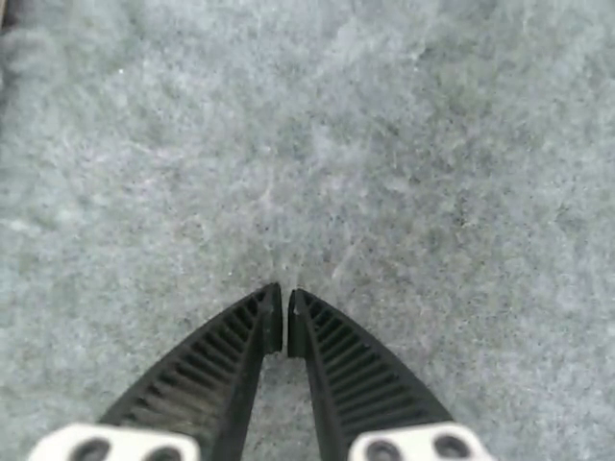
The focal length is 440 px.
What's the camera depth reading for the surface at (580, 362)?
Answer:
Around 14.2 cm.
Distance, the surface at (580, 362) to the surface at (285, 238)?
Answer:
Around 10.5 cm.
What's the distance from my viewpoint to the surface at (285, 238)?
Answer:
Around 12.8 cm.
In this photo, does the surface at (340, 418) lie less than 17 cm from the point the shot was taken from? True or false?
Answer:
True.
